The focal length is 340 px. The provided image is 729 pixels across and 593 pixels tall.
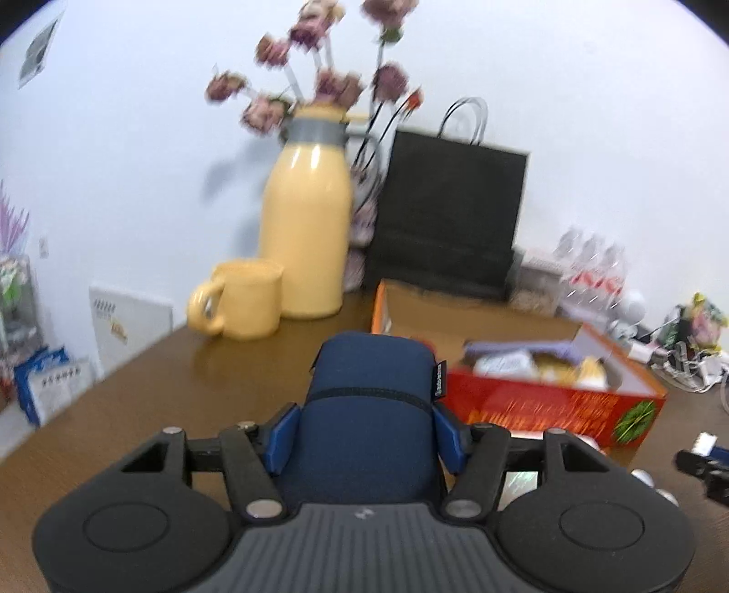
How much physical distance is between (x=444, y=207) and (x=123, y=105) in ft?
3.30

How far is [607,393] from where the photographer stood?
0.25m

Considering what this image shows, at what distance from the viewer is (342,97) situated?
1.458 feet

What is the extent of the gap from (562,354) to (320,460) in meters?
0.32

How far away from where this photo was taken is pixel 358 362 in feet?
0.50

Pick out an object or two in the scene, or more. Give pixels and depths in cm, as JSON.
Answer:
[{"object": "yellow jug", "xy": [305, 228], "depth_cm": 44.9}, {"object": "brown table", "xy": [137, 411], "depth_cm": 24.5}, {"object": "navy blue zip case", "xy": [369, 411], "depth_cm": 12.8}, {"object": "yellow mug", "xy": [242, 304], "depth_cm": 38.9}, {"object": "box", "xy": [547, 406], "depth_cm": 25.8}]

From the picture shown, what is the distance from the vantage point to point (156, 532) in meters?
0.04

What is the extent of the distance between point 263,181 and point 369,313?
0.42 metres

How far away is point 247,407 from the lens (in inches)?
11.22

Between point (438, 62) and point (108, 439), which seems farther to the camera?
point (438, 62)

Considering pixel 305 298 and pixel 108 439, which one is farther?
pixel 305 298

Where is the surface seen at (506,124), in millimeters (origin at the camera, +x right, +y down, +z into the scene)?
(298, -434, 574)

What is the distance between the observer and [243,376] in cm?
32.9

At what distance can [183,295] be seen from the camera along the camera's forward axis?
83.8 centimetres

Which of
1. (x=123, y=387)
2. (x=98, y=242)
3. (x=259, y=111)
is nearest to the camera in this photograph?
(x=123, y=387)

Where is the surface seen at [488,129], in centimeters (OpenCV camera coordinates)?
(25.8, -42.0, 58.7)

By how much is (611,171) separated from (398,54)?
54.3 centimetres

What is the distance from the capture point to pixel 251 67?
59.8 cm
